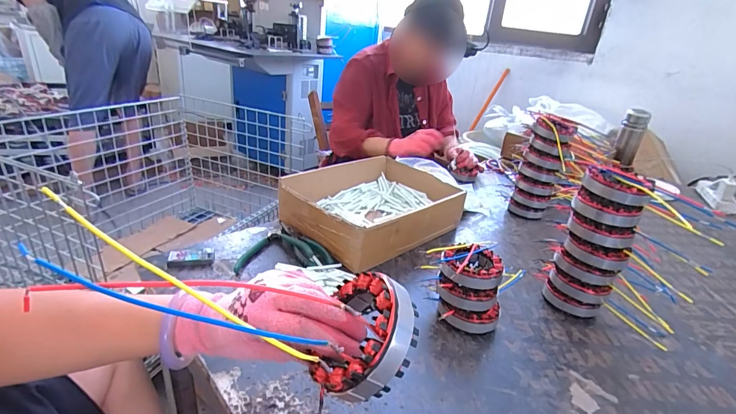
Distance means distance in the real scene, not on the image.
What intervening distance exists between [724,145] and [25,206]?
236.5 cm

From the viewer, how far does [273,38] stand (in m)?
1.948

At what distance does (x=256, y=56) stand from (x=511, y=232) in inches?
60.95

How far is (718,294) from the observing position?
2.267 feet

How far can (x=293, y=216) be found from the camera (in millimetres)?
714

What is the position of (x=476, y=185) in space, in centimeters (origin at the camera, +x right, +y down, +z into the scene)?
(30.5, -5.9, 107.4)

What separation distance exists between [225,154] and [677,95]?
6.218 feet

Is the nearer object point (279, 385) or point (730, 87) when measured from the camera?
point (279, 385)

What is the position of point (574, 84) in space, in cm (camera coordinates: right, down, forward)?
(98.0, -57.9, 180.2)

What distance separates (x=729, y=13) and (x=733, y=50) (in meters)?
0.136

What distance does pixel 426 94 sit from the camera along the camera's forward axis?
1264 mm

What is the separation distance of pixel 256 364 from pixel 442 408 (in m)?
0.220

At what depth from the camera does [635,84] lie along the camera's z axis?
1667 millimetres

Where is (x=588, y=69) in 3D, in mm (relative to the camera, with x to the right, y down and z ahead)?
(1016, -634, 1754)

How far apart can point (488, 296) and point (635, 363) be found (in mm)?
219

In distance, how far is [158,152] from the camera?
4.999ft

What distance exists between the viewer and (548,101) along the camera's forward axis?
156.0cm

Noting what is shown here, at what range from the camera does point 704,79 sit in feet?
4.981

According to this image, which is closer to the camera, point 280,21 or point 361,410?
point 361,410

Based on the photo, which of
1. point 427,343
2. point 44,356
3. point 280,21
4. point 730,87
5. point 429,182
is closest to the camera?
point 44,356

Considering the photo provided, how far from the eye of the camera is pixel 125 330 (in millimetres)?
316

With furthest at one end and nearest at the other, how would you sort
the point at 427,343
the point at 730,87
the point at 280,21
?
the point at 280,21 → the point at 730,87 → the point at 427,343

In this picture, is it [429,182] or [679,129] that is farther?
[679,129]
